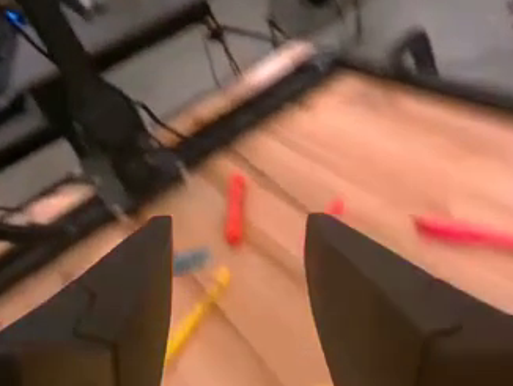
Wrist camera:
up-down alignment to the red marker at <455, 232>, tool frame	0.178 metres down.
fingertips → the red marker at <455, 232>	0.424 metres.
